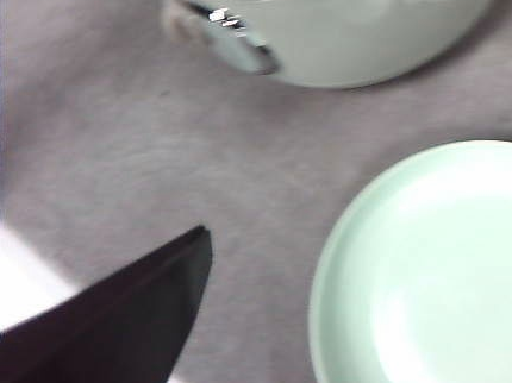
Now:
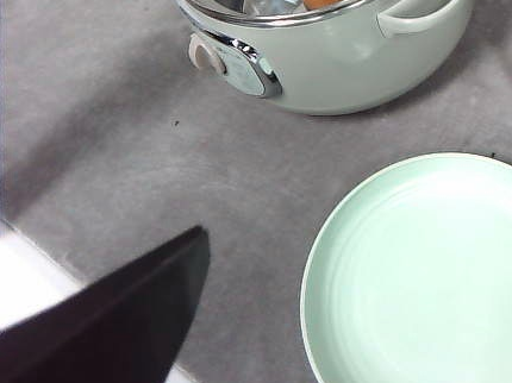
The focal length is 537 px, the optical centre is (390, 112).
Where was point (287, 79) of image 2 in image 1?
[285, 54]
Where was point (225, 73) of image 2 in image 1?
[210, 46]
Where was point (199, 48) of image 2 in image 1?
[176, 19]
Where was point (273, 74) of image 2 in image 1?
[267, 48]
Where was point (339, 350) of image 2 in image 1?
[361, 378]
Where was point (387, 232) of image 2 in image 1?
[412, 235]
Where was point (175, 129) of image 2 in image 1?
[163, 101]
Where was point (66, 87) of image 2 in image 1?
[39, 49]
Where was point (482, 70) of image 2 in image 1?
out of view
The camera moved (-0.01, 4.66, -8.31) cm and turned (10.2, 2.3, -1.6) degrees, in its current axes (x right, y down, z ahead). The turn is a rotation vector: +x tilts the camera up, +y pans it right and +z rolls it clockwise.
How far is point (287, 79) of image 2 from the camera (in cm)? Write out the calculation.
Match in image 1: (285, 54)
Lens distortion: small
Corrected for the turn = (285, 54) rotated by (-10.2, -2.3, 1.6) degrees = (263, 147)
Parallax in y = 147 − 79 = 68 px
Pixels from centre = 147 − 112 = 35 px
Depth = (focal length × move down − pixels from centre × move ahead) ÷ parallax = (537 × 4.66 − 35 × (-8.31)) ÷ 68 = (2502.42 − (-290.85)) ÷ 68 = 2793.27 ÷ 68 = 41.1 cm
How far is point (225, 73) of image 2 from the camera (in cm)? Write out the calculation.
Match in image 1: (210, 46)
Lens distortion: small
Corrected for the turn = (210, 46) rotated by (-10.2, -2.3, 1.6) degrees = (188, 136)
Parallax in y = 136 − 73 = 63 px
Pixels from centre = 136 − 112 = 24 px
Depth = (focal length × move down − pixels from centre × move ahead) ÷ parallax = (537 × 4.66 − 24 × (-8.31)) ÷ 63 = (2502.42 − (-199.44)) ÷ 63 = 2701.86 ÷ 63 = 42.9 cm
